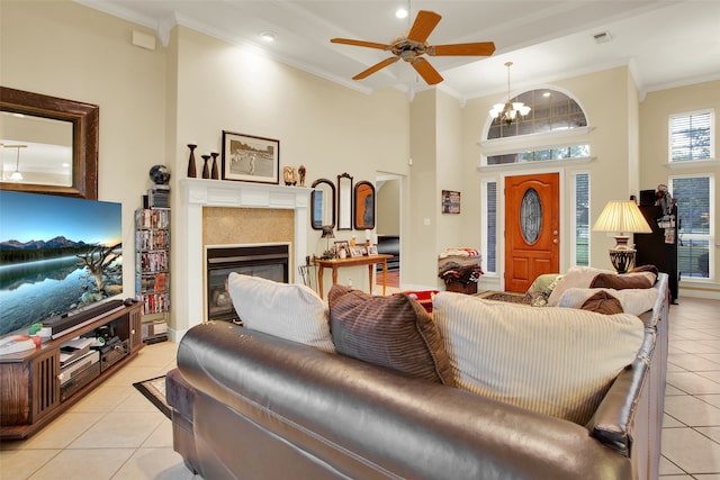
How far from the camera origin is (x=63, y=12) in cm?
341

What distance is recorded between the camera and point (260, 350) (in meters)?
1.35

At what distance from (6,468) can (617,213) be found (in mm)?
4626

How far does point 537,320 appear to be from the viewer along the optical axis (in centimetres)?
105

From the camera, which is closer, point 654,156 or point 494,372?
point 494,372

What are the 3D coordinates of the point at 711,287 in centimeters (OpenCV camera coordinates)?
(535, 72, 602)

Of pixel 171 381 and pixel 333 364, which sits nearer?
pixel 333 364

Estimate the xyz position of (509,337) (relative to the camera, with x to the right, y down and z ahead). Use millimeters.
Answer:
(396, 260, 1052)

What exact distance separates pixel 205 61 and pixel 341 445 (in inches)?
164

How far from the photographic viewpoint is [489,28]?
450 cm

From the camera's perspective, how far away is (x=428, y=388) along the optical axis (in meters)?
1.01

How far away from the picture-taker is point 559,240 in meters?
6.25

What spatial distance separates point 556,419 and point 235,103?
436cm

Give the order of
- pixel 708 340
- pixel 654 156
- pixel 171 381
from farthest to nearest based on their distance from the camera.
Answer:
pixel 654 156 → pixel 708 340 → pixel 171 381

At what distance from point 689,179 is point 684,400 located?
501 centimetres

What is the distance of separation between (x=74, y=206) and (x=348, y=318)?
2.45 m

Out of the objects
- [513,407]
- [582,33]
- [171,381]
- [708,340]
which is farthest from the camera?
[582,33]

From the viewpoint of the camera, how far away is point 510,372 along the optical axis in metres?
1.04

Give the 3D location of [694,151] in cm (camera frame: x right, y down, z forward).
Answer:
(514, -137, 607)

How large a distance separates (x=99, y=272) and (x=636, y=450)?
3336 mm

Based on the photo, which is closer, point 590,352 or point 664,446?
point 590,352

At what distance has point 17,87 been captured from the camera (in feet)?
10.4

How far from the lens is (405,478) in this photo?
0.90 metres
